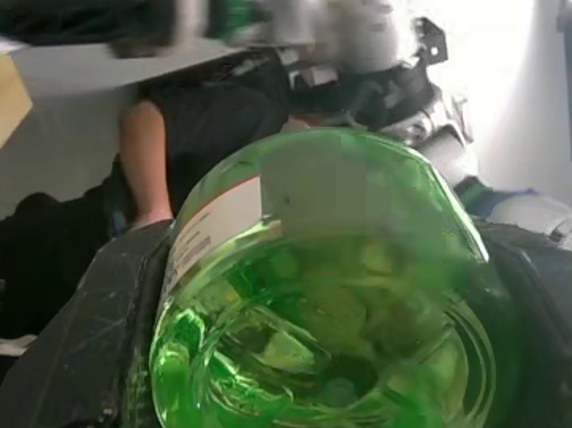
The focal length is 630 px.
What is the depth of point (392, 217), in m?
0.069
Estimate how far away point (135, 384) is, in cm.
6.6
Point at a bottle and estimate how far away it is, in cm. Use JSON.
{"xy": [325, 360], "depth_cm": 7.5}
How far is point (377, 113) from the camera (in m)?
0.369
